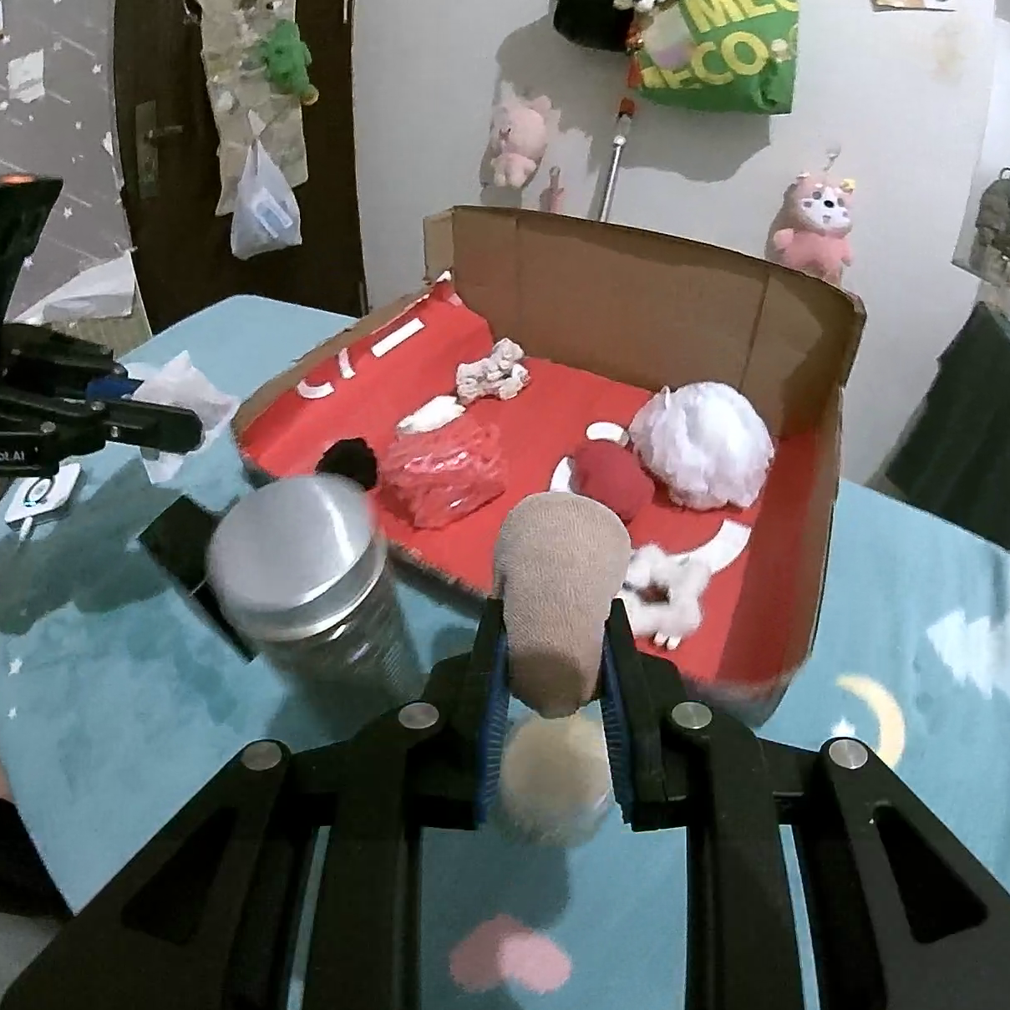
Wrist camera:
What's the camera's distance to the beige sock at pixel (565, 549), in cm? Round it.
11 centimetres

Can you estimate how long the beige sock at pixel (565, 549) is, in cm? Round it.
5 centimetres

